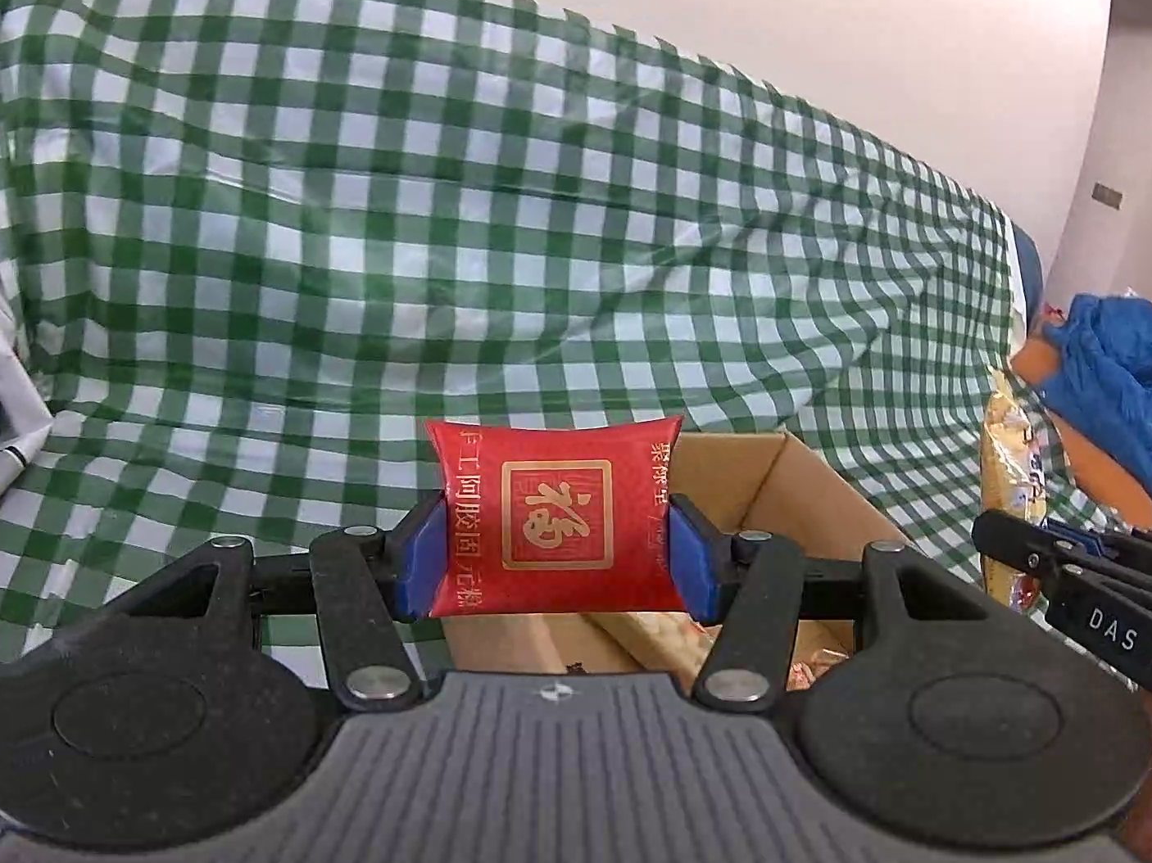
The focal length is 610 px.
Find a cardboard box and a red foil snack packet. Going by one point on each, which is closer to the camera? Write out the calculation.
Cardboard box: at (747, 482), depth ≈ 49.5 cm
Red foil snack packet: at (556, 515), depth ≈ 14.1 cm
Depths: 14.1 < 49.5
Answer: red foil snack packet
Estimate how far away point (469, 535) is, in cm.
13.9
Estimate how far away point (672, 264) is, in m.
0.678
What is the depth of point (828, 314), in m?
0.749
